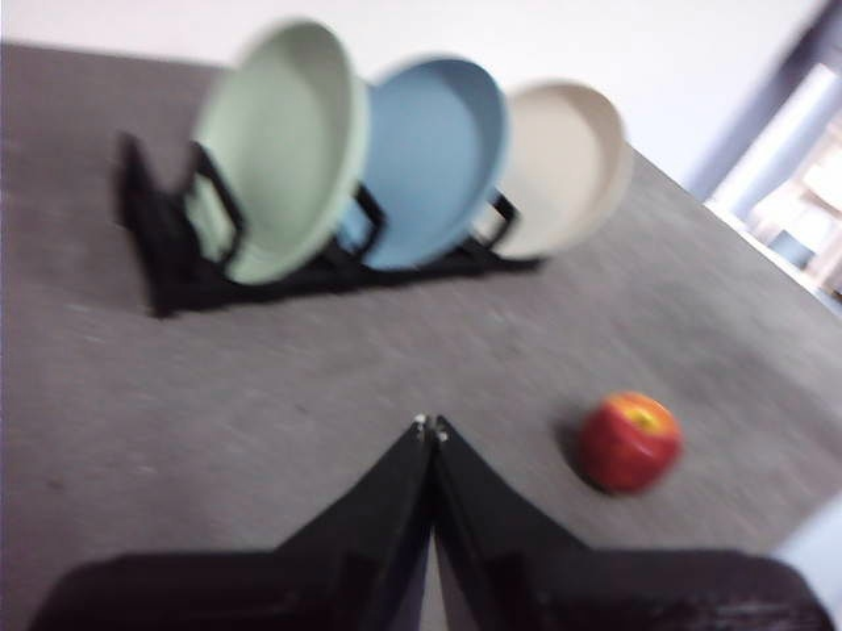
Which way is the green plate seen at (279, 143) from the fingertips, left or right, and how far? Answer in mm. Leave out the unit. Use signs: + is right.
-119
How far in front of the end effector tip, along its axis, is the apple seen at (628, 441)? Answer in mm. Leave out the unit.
246
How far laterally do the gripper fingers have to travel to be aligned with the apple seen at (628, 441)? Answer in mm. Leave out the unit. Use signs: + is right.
138
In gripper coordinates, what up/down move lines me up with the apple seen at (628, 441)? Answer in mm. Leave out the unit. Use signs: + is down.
156
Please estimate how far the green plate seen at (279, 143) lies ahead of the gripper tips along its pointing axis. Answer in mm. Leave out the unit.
376
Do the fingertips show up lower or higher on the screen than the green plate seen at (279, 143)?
lower
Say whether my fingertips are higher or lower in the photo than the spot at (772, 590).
higher
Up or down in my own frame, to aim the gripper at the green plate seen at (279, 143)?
up
